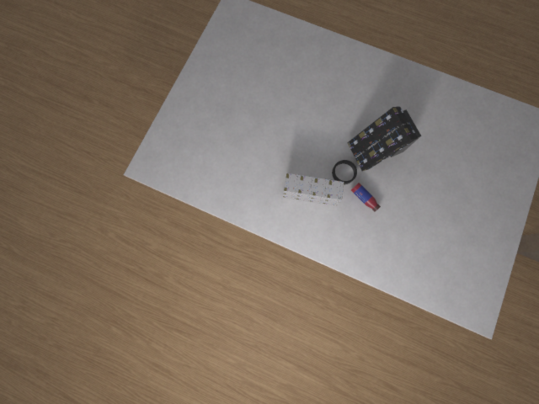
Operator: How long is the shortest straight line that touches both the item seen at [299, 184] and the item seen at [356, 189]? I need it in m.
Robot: 0.044 m
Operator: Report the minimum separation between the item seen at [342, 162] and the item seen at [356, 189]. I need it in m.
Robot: 0.020 m
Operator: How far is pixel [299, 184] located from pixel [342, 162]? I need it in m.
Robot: 0.223 m
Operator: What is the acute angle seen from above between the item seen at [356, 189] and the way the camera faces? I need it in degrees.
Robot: 39 degrees
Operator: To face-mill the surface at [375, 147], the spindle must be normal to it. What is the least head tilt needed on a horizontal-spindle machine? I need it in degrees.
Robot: 33 degrees
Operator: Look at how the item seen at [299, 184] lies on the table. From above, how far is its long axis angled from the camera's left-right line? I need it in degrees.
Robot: 9 degrees
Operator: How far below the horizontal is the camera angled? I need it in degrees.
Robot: 78 degrees
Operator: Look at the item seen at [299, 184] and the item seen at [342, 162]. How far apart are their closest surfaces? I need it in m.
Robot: 0.024 m
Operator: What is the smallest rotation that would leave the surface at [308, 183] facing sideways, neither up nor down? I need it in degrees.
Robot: 90 degrees
